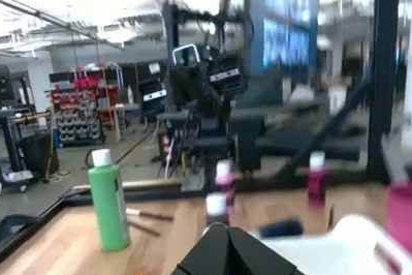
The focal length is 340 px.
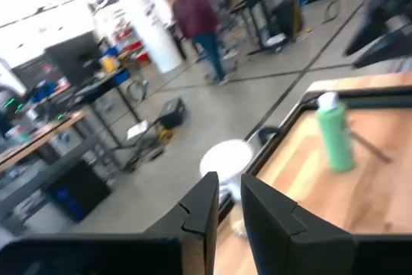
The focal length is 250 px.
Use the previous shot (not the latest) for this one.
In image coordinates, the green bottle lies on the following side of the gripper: left.
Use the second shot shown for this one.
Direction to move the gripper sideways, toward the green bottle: right.
